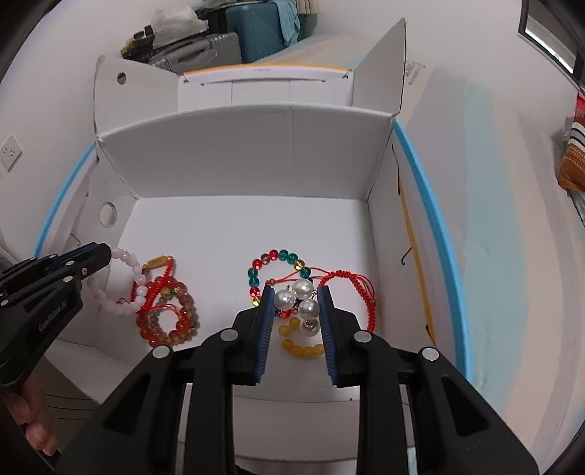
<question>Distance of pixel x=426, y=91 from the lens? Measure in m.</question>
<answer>0.520</answer>
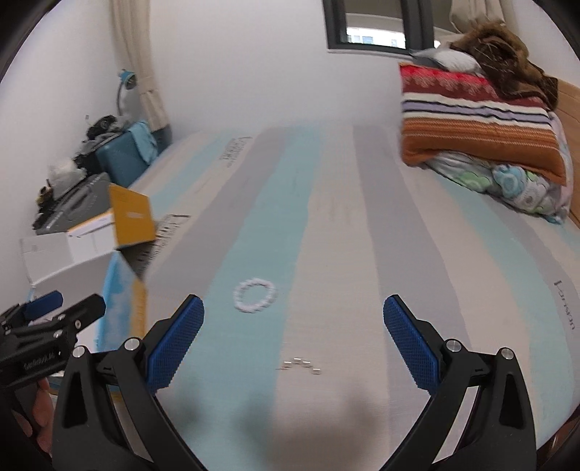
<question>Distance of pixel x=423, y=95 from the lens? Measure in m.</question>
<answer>0.592</answer>
